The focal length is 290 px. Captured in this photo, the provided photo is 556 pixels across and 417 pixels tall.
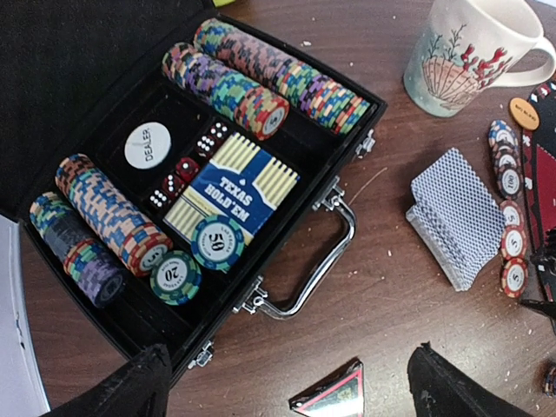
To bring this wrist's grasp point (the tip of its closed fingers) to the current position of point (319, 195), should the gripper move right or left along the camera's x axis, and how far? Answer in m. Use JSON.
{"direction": "right", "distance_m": 0.023}

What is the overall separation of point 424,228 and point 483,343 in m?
0.135

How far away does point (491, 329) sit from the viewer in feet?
0.723

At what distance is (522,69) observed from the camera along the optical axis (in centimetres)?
30.0

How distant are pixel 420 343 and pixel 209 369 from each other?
0.179m

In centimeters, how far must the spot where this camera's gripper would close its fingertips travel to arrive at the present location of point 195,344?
11.6

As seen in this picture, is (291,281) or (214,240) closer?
(214,240)

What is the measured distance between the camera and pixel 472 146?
0.262m

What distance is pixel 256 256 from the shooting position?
19.4 centimetres

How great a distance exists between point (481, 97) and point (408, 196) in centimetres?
18.1

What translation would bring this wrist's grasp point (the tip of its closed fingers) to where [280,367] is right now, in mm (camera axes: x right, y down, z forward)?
(-6, 68, 119)

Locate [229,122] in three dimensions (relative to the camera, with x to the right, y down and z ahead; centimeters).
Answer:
(-4.7, -7.9, 23.3)

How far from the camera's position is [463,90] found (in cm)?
21.4

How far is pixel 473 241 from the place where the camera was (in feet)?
0.707

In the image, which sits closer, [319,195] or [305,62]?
[319,195]

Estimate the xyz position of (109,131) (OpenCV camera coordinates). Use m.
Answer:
(-0.163, -0.079, 0.228)

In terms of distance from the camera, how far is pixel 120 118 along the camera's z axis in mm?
231

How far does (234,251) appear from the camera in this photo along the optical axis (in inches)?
8.01

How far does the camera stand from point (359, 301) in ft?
0.742

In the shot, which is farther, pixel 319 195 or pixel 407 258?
pixel 407 258

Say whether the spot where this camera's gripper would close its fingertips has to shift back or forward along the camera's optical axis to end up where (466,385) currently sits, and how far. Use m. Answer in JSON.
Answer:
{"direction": "back", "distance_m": 0.032}

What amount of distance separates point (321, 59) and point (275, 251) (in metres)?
0.212

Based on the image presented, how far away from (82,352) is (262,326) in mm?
176

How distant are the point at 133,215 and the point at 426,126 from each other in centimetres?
28.0

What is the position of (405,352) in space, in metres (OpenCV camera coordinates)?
(0.101, 0.115, 0.217)
